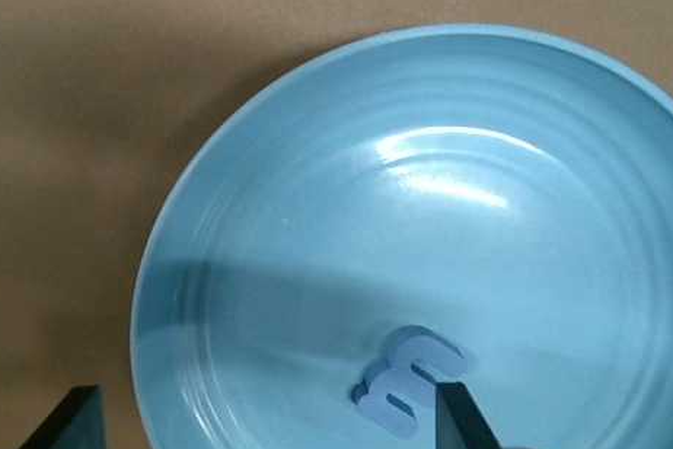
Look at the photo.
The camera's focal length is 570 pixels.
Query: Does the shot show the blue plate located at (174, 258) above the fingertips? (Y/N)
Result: Y
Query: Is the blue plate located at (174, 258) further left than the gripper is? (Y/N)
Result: Y
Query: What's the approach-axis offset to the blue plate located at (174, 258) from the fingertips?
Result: 1.4 cm
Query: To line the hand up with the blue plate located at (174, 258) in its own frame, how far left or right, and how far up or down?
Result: 3.0 cm to the left, 3.6 cm up
